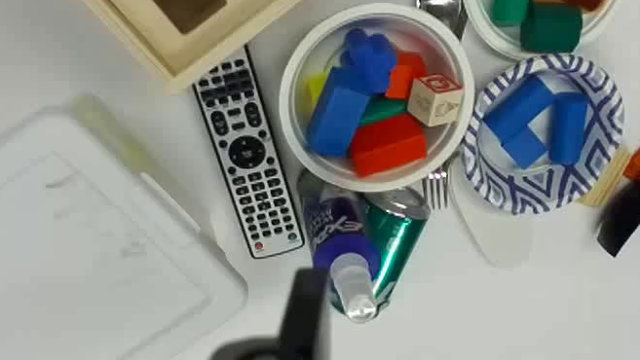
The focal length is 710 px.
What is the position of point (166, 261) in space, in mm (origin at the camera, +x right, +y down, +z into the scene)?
(-112, 60, 537)

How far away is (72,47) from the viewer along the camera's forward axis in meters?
0.577

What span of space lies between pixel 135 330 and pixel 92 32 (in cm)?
23.2

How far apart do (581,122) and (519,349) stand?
0.290m

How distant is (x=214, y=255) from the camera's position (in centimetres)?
54.8

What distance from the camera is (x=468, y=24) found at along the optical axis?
1.980ft

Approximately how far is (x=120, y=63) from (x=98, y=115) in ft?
0.145

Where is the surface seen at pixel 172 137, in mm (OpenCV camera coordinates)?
(-122, -35, 618)

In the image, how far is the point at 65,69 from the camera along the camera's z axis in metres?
0.584

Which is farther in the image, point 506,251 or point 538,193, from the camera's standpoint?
point 506,251

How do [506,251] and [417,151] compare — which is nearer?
[417,151]

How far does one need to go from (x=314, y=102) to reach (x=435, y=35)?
0.357 feet

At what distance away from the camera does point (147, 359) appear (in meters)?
0.580

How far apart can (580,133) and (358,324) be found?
0.960 feet

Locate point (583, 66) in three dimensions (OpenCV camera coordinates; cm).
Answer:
(22.8, -9.8, 60.4)

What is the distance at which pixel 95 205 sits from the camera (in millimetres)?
506

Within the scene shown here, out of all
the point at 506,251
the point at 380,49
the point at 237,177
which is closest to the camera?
the point at 380,49

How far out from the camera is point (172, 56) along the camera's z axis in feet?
1.505

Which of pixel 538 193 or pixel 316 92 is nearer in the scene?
pixel 316 92

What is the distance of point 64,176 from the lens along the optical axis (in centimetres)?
49.0

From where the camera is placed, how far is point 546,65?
1.978 feet

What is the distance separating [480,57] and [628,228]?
240 mm

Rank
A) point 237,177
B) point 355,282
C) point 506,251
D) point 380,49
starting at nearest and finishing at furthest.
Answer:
point 355,282, point 380,49, point 237,177, point 506,251
